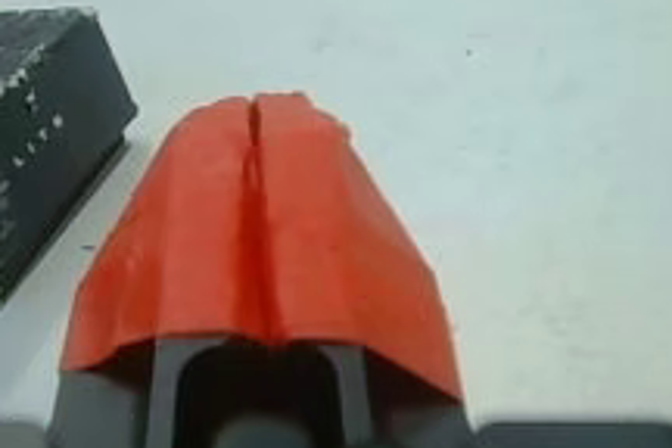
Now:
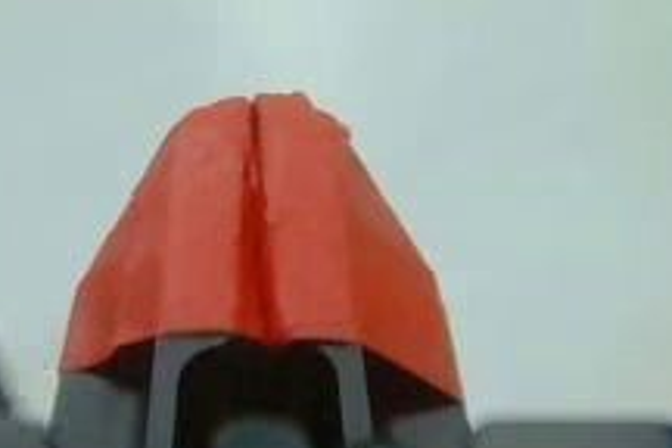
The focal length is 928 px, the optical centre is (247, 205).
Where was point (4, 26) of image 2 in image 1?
out of view
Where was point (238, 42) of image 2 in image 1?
out of view
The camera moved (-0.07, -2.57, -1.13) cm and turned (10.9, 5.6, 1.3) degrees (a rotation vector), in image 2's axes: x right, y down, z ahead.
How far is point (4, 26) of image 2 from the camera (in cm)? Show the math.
In image 1: out of view, so can't triangulate
Estimated depth ≈ 47.0 cm
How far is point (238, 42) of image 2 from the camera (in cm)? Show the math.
In image 1: out of view, so can't triangulate
Estimated depth ≈ 37.8 cm
